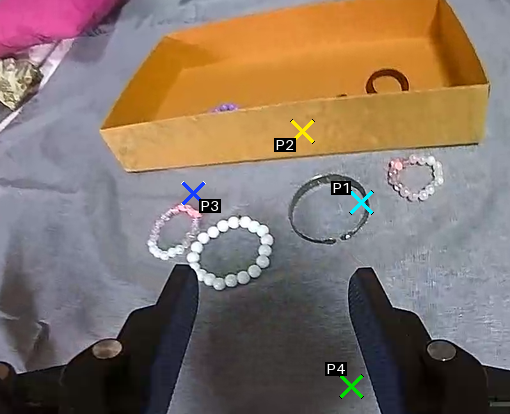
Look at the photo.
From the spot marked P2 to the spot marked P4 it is 20.5 cm.
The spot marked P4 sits 22.0 cm from the camera.
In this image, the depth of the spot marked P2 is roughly 32.4 cm.
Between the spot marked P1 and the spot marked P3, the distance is 15.5 cm.
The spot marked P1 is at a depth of 30.1 cm.
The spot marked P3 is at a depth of 36.5 cm.
